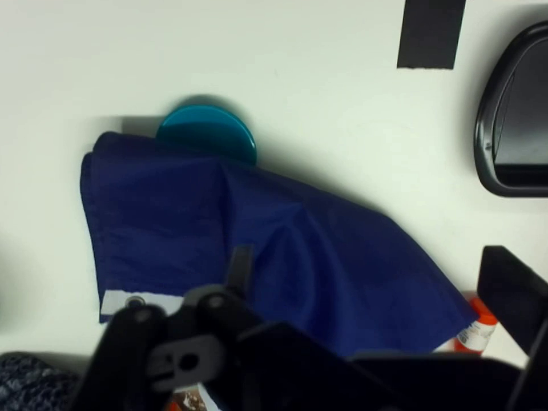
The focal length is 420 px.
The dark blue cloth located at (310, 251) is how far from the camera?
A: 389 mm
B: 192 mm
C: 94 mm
A
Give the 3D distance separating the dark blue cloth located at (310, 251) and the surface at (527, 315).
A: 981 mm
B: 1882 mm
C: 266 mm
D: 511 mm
C
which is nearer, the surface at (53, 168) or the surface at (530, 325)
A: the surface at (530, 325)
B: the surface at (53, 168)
A
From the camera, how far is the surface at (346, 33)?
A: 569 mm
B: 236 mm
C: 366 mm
C
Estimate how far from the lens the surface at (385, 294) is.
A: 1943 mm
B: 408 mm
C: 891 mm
B
